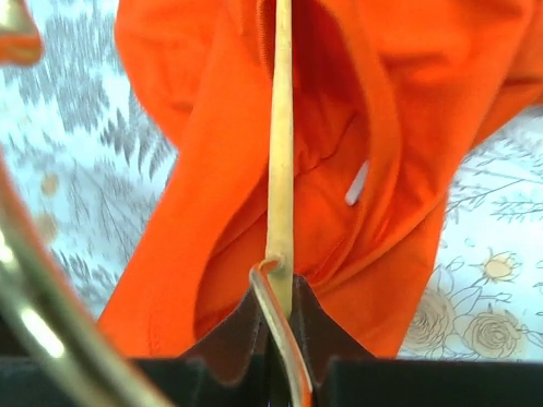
Question: Depth estimate for the spot at column 334, row 311, please.
Answer: Roughly 24.3 cm

Question: Next: the spot at column 63, row 220 or the spot at column 485, row 83, which is closer to the camera?
Answer: The spot at column 485, row 83

Question: I want to know how far the spot at column 60, row 15 is from the camera.
Answer: Roughly 38.7 cm

Question: Report the depth value at the spot at column 33, row 159.
Answer: Roughly 39.1 cm

Question: When you look at this picture and think about how far things are from the camera, which would you say is nearer, the spot at column 148, row 393 or the spot at column 235, row 242?
Answer: The spot at column 148, row 393

Question: How far would I have to move to get from the spot at column 63, row 220 to the spot at column 485, row 83 in a straight line?
Answer: Roughly 33.5 cm

